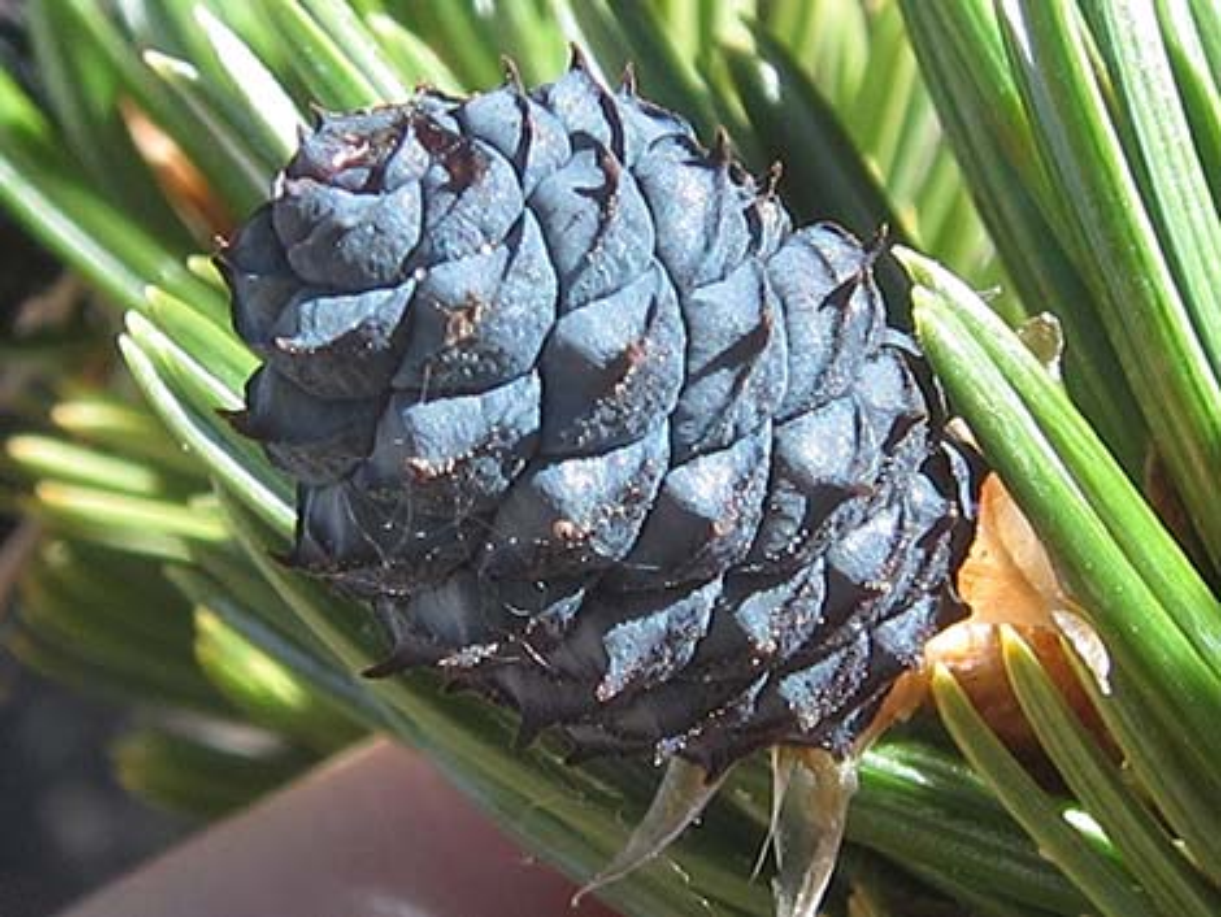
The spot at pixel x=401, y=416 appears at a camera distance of 3 inches.
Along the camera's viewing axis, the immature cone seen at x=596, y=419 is 3 inches out.
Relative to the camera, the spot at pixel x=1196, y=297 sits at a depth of 4 inches.
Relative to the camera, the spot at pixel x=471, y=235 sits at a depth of 3 inches.
